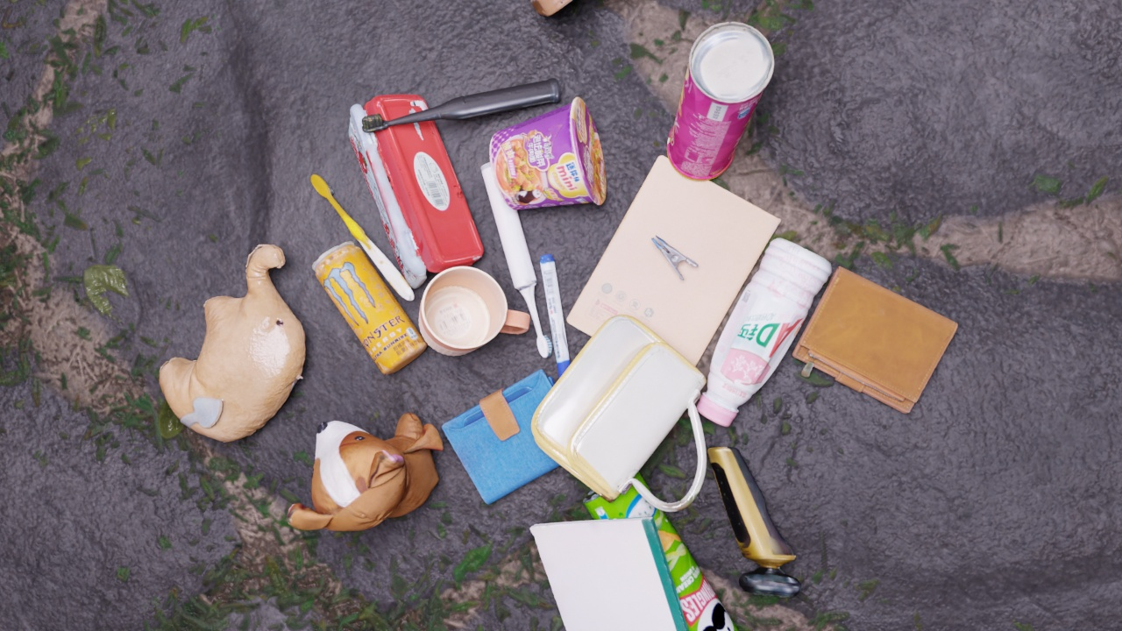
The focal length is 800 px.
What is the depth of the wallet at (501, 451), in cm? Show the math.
Edge pixels: (447, 440), (552, 382)
Physical size across the line of sight ≈ 13.1 cm
Apparent size = √((552 − 447)² + (440 − 382)²) = 120 px
Depth = focal length × physical size ÷ apparent size = 800 × 13.1 ÷ 120 = 87.3 cm
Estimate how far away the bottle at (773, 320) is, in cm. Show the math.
Edge pixels: (805, 248), (710, 420)
Physical size across the line of sight ≈ 20.2 cm
Apparent size = √((805 − 710)² + (420 − 248)²) = 196 px
Depth = focal length × physical size ÷ apparent size = 800 × 20.2 ÷ 196 = 82.4 cm
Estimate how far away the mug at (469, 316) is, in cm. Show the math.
Edge pixels: (418, 311), (508, 311)
Physical size across the line of sight ≈ 9.4 cm
Apparent size = 508 − 418 = 90 px
Depth = focal length × physical size ÷ apparent size = 800 × 9.4 ÷ 90 = 83.6 cm
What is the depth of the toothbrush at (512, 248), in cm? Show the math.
Edge pixels: (489, 162), (545, 358)
Physical size across the line of sight ≈ 22.3 cm
Apparent size = √((545 − 489)² + (358 − 162)²) = 204 px
Depth = focal length × physical size ÷ apparent size = 800 × 22.3 ÷ 204 = 87.5 cm
